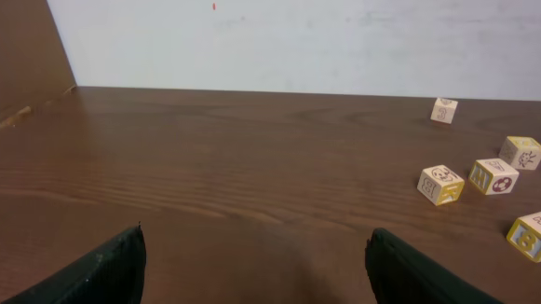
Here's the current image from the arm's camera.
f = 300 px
Left of the end effector or right of it, where's the yellow-faced cube at <530, 233>?

Right.

Tool tip moves 23 centimeters along its heading. Still short of the yellow-faced cube at <530, 233> afterwards? Return a boolean.

False

